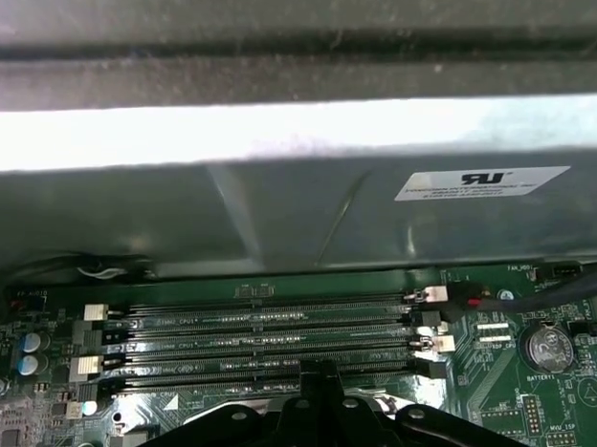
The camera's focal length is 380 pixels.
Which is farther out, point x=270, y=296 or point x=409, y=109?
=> point x=270, y=296
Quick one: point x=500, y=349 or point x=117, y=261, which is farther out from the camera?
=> point x=500, y=349
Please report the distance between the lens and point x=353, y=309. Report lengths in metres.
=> 0.17
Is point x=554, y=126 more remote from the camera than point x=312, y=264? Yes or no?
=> No
